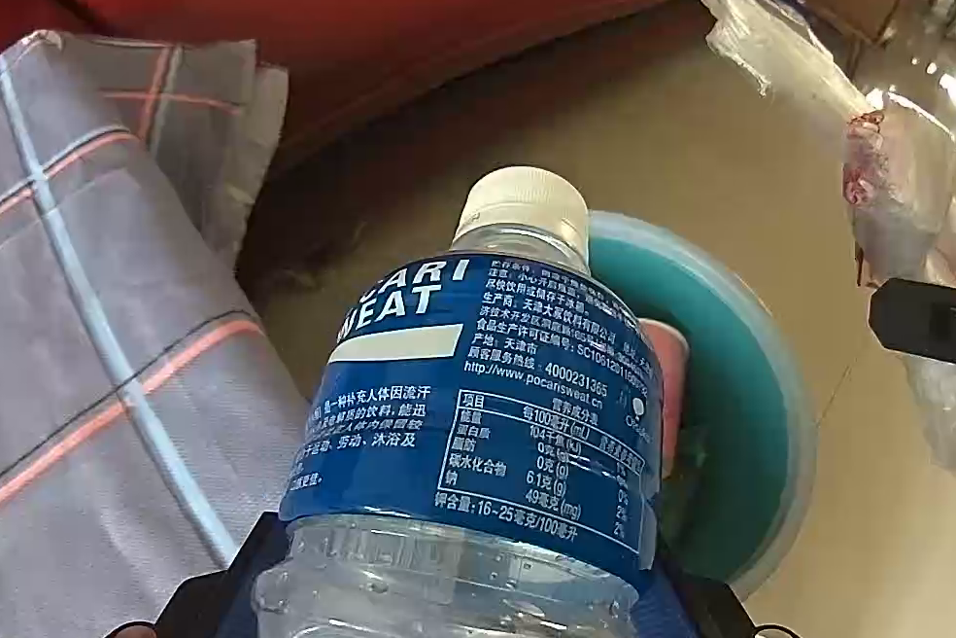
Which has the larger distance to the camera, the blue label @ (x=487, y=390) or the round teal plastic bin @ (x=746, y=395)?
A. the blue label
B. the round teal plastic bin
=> B
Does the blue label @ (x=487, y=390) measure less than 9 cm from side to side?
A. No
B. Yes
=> B
